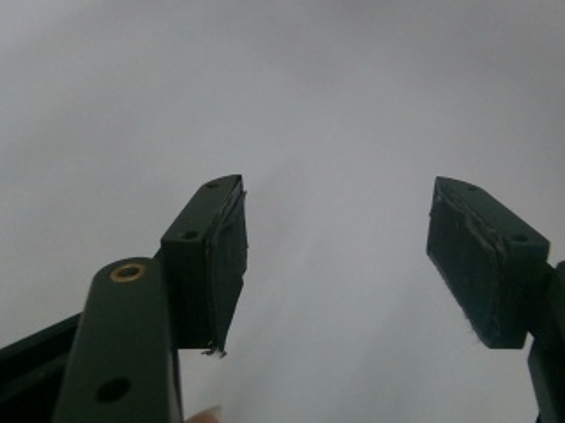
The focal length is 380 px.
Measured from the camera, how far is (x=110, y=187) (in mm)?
184

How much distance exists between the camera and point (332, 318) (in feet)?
0.576

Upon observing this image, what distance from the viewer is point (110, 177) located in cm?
18.6

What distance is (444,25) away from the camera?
0.260 meters

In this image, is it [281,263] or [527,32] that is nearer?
[281,263]

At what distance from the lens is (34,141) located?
18.8cm

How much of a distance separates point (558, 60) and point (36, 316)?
35.5cm

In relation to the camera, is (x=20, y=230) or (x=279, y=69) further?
(x=279, y=69)

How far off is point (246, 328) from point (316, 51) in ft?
0.545

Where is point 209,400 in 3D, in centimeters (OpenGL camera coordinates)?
(-2.9, -7.7, -15.7)

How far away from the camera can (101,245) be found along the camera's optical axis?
0.174 meters

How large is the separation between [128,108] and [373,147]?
0.131m

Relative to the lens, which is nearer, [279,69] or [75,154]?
[75,154]

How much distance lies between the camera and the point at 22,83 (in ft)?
0.650

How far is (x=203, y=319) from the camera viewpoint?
0.084 metres

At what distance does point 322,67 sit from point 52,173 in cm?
15.3

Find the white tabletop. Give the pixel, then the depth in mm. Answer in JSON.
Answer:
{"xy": [311, 97], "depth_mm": 220}

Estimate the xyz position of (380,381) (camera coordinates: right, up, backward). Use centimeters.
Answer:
(4.4, -7.6, -16.8)
